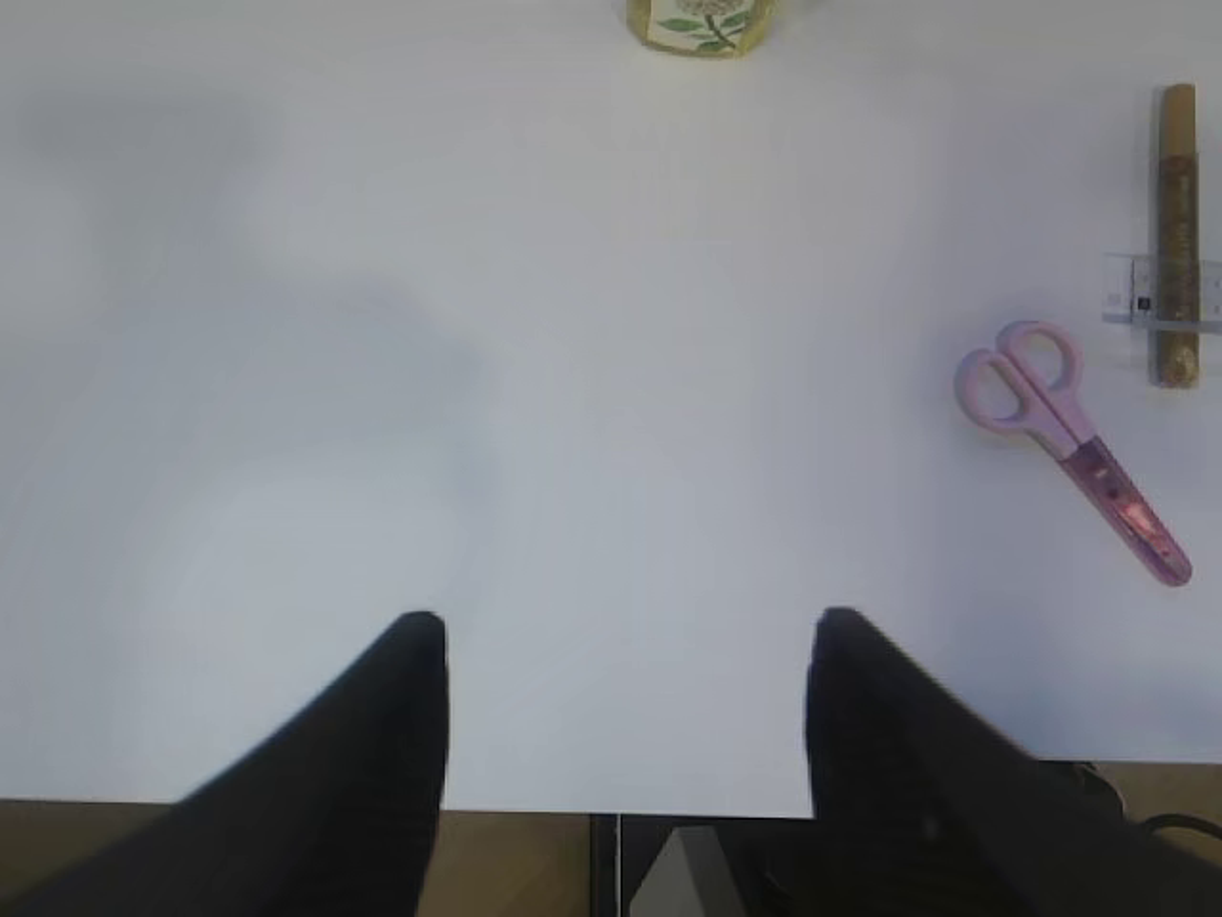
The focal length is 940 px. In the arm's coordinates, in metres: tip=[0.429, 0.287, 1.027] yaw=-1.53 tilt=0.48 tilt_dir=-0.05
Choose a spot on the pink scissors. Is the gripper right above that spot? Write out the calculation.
Pink scissors: pixel (1051, 415)
Going straight down, the gripper lands at: (587, 579)
Error right in the image: about 0.192 m
Error up in the image: about 0.069 m
Image right, in the arm's axes = (cos(yaw), sin(yaw)) = (cos(-1.53), sin(-1.53)) = (0.041, -0.999)
Image up, in the arm's axes = (-sin(yaw), cos(yaw)) = (0.999, 0.041)
Move = error right * image right + error up * image up = 0.192 * (0.041, -0.999) + 0.069 * (0.999, 0.041) = (0.077, -0.189) m
Target = tip + move = (0.429, 0.287) + (0.077, -0.189) = (0.506, 0.098) m
Distance to move = sqrt(0.077^2 + (-0.189)^2) = 0.204 m
Lined up (within 0.02 m)? 0.204 >= 0.02, so no
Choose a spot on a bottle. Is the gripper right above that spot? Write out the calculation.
Bottle: pixel (684, 27)
Going straight down, the gripper lands at: (587, 579)
Error right in the image: about 0.037 m
Error up in the image: about 0.221 m
Image right, in the arm's axes = (cos(yaw), sin(yaw)) = (cos(-1.53), sin(-1.53)) = (0.041, -0.999)
Image up, in the arm's axes = (-sin(yaw), cos(yaw)) = (0.999, 0.041)
Move = error right * image right + error up * image up = 0.037 * (0.041, -0.999) + 0.221 * (0.999, 0.041) = (0.222, -0.028) m
Target = tip + move = (0.429, 0.287) + (0.222, -0.028) = (0.651, 0.259) m
Distance to move = sqrt(0.222^2 + (-0.028)^2) = 0.224 m
Lined up (within 0.02 m)? 0.224 >= 0.02, so no
